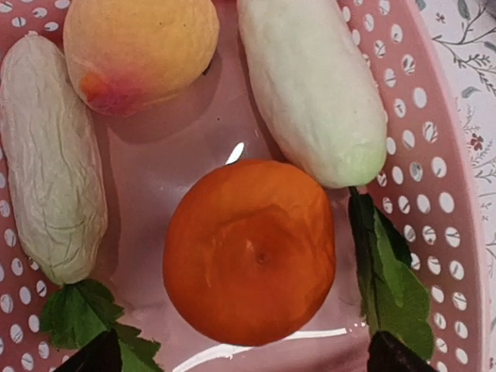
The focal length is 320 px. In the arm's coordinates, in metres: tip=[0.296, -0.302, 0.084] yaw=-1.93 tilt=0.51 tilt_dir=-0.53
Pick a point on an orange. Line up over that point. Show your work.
Orange: pixel (249, 264)
Going straight down, the gripper lands at: (239, 327)
Error right in the image ≈ 0.004 m
Error up in the image ≈ 0.025 m
Image right, in the arm's axes = (cos(yaw), sin(yaw)) = (cos(-1.93), sin(-1.93)) = (-0.352, -0.936)
Image up, in the arm's axes = (-sin(yaw), cos(yaw)) = (0.936, -0.352)
Move = error right × image right + error up × image up = 0.004 × (-0.352, -0.936) + 0.025 × (0.936, -0.352) = (0.022, -0.013) m
Goal = tip + move = (0.296, -0.302) + (0.022, -0.013) = (0.318, -0.315) m
Distance to move = √(0.022² + (-0.013)²) = 0.026 m
Lined up before moving (within 0.02 m)? 0.026 ≥ 0.02, so no
